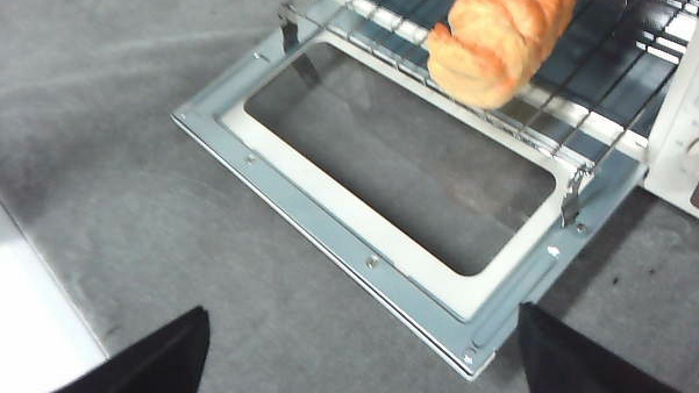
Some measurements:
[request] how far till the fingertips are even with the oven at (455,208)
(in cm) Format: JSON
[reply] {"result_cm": 24}
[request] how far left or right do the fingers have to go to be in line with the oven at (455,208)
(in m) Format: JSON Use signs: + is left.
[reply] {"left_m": -0.07}
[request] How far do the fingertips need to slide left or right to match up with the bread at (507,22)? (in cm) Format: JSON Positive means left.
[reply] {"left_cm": -8}
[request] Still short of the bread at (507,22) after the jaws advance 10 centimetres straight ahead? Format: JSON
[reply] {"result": true}
